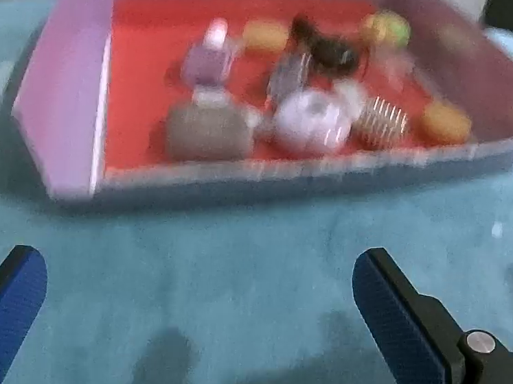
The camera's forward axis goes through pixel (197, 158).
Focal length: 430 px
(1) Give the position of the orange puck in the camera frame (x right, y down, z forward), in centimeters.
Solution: [17.6, -1.2, 26.1]
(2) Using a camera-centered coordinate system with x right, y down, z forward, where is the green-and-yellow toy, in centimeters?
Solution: [16.6, -9.2, 33.3]
